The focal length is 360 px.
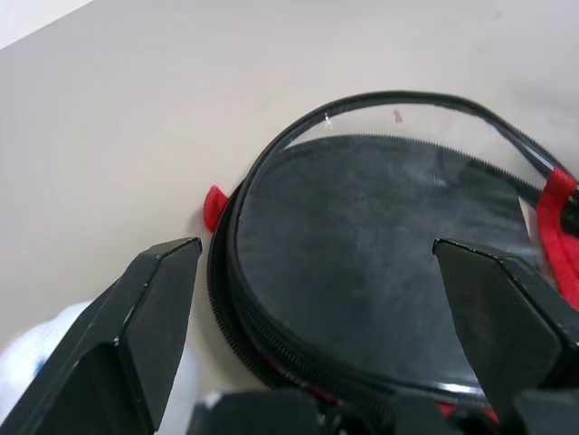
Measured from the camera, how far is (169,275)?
0.08 meters

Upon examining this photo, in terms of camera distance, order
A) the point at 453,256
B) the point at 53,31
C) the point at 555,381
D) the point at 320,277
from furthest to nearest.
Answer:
the point at 53,31 → the point at 320,277 → the point at 453,256 → the point at 555,381

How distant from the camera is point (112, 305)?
0.06 metres

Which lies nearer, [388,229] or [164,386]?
[164,386]

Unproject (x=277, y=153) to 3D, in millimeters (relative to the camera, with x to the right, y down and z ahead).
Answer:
(-8, -41, 225)

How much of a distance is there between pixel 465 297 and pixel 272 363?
0.296 feet

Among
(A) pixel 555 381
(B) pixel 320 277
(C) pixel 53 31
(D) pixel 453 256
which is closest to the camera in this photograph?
(A) pixel 555 381

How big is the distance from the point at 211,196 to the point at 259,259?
45mm

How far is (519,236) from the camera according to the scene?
19.8 cm

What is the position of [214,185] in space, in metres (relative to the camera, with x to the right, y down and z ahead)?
(-0.046, -0.021, 0.220)

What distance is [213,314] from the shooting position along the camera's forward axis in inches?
6.68

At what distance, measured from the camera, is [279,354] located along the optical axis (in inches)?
5.77

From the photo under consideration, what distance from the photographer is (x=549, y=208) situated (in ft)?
0.67

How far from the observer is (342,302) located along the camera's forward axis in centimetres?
17.1

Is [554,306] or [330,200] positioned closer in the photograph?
[554,306]

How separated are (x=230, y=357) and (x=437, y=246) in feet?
0.34

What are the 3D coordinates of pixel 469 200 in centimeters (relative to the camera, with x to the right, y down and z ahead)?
(10.4, -1.1, 20.6)

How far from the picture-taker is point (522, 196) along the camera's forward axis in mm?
211

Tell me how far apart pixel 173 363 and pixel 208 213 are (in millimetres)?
125

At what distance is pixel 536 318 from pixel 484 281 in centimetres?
1.5

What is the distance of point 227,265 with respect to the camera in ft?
0.58

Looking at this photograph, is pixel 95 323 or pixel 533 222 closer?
pixel 95 323
